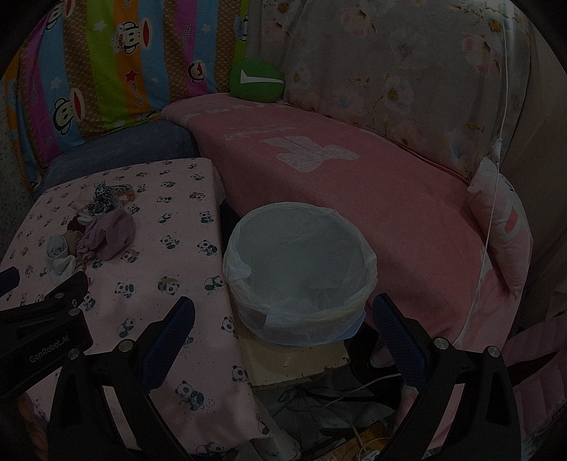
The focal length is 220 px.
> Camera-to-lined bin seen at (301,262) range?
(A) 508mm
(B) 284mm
(A)
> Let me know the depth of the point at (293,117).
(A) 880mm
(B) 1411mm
(A)
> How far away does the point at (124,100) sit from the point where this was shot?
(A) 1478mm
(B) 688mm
(B)
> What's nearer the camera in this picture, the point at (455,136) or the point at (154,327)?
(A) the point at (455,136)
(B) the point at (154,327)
(B)
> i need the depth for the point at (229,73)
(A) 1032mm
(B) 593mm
(A)
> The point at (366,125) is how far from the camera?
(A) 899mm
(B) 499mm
(A)
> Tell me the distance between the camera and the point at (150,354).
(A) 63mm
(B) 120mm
(A)
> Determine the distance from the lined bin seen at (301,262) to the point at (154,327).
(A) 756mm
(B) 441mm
(B)
